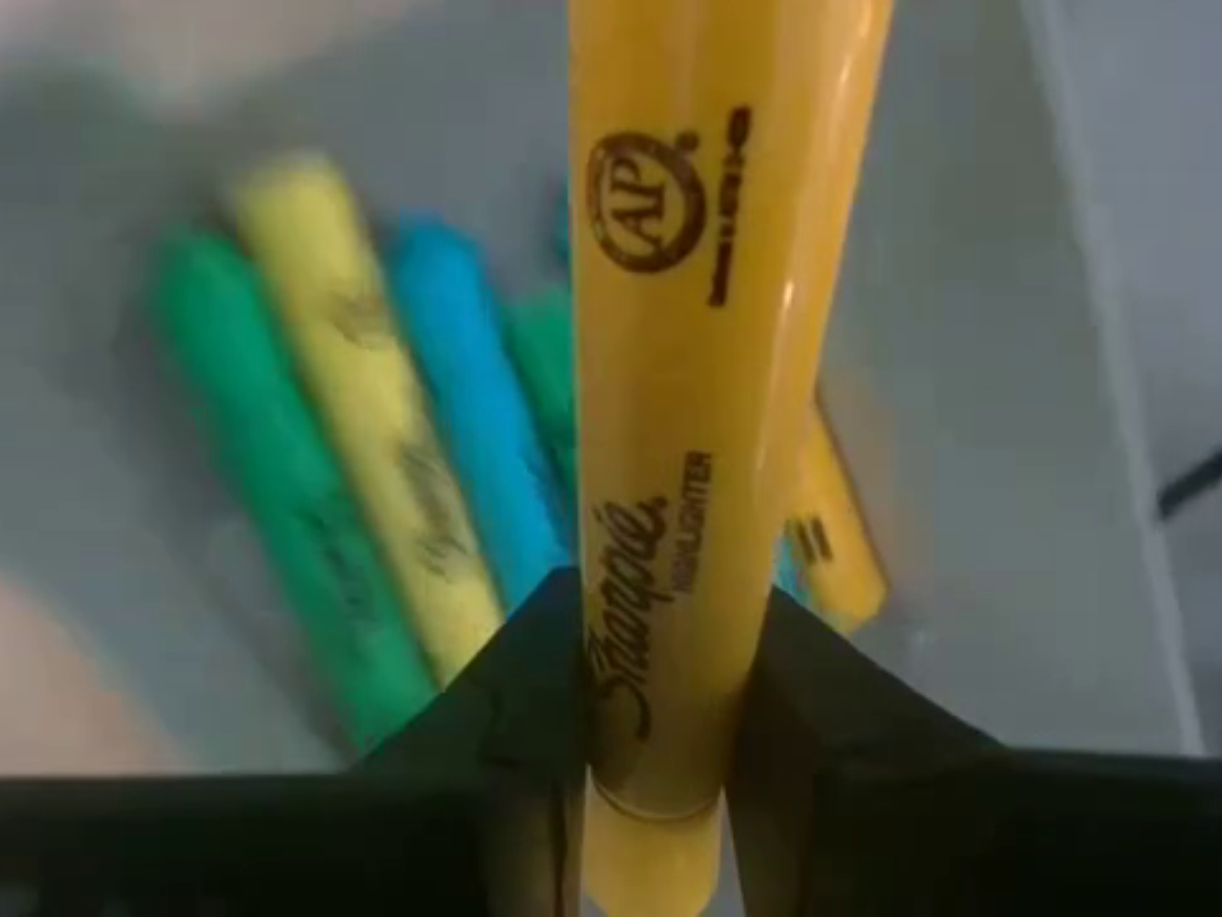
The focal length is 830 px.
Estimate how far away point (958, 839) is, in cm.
4.6
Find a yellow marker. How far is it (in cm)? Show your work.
Pixel: (294, 202)
Endpoints: (333, 434), (424, 395)
Span in pixels = sqrt((424 - 333)^2 + (434 - 395)^2) = 99 px
Real span ≈ 1.8 cm
Depth = focal length * real span / span in pixels = 830 * 1.8 / 99 = 15.1 cm
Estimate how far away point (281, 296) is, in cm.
14.6
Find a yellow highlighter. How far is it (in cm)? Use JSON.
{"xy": [836, 556], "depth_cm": 18.9}
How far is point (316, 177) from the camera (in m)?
0.146
